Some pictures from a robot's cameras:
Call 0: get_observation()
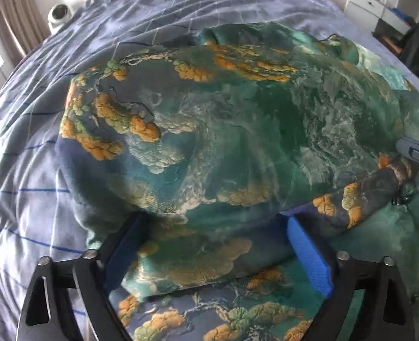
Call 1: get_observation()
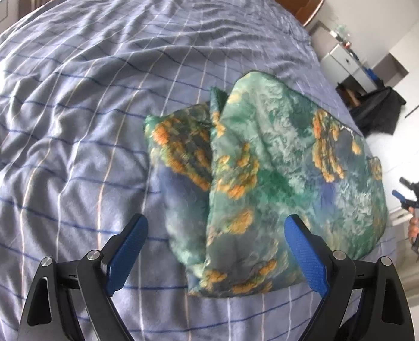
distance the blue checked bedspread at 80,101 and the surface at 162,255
It's about 211 millimeters.
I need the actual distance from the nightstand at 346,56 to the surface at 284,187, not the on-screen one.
Somewhere around 1796 millimeters.
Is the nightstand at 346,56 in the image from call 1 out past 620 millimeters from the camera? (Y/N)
Y.
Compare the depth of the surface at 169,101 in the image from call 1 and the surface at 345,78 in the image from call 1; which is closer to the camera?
The surface at 169,101 in the image from call 1 is nearer the lens.
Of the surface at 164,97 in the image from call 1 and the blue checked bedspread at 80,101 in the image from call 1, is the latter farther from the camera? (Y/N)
N.
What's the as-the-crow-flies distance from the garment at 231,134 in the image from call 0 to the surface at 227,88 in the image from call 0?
That's roughly 34 millimeters.
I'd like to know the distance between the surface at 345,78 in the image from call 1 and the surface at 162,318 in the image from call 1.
That's roughly 2103 millimeters.
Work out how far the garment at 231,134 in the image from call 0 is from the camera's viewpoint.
Approximately 111 millimeters.
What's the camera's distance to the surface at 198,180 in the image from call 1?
The camera is 170 millimeters from the surface at 198,180 in the image from call 1.
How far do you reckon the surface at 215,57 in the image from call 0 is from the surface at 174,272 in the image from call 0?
Approximately 150 millimeters.
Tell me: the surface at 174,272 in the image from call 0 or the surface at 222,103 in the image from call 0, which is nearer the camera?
Should be the surface at 174,272 in the image from call 0.
